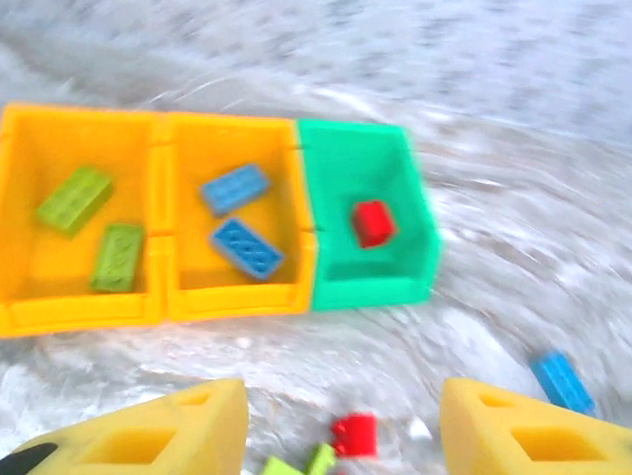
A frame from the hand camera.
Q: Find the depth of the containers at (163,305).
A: 355 mm
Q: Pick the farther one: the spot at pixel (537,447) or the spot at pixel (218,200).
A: The spot at pixel (218,200)
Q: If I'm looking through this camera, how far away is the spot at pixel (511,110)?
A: 635 mm
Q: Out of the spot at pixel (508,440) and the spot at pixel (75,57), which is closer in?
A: The spot at pixel (508,440)
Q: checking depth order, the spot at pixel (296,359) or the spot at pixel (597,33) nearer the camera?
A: The spot at pixel (296,359)
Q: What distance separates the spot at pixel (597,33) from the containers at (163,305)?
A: 585 mm
